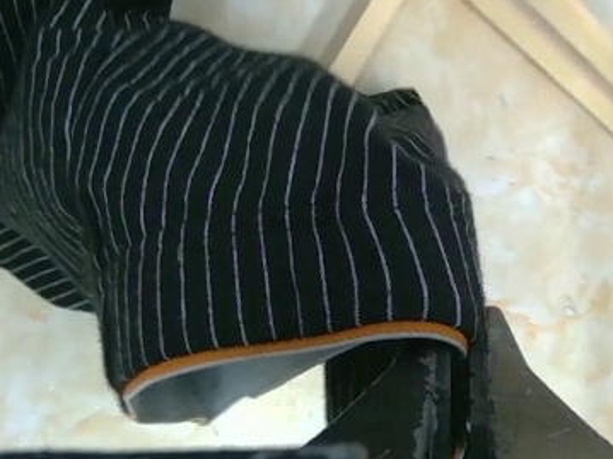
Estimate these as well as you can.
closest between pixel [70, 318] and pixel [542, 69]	pixel [70, 318]
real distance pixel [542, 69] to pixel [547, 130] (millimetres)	32
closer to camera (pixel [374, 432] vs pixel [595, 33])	pixel [374, 432]
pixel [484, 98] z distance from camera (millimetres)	361
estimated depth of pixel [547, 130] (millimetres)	376
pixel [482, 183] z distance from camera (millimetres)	362
